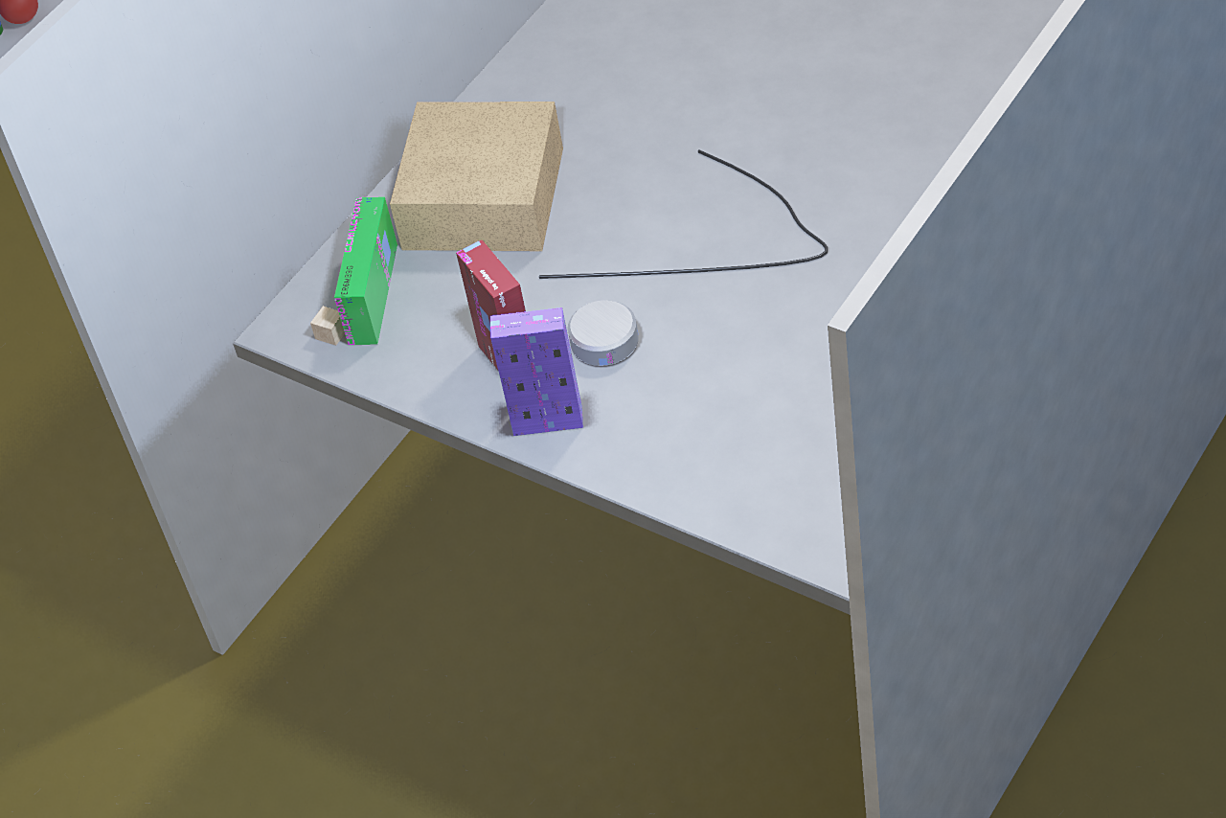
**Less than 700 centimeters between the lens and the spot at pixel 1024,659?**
Yes.

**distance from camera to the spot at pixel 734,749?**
Approximately 360 centimeters.

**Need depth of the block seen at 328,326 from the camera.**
Approximately 302 centimeters.

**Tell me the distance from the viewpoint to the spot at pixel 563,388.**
Approximately 285 centimeters.

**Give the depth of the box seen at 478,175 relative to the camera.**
Approximately 309 centimeters.

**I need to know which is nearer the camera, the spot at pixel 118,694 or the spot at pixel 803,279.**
The spot at pixel 803,279.

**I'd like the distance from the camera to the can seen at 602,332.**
Approximately 295 centimeters.

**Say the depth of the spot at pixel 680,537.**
Approximately 280 centimeters.

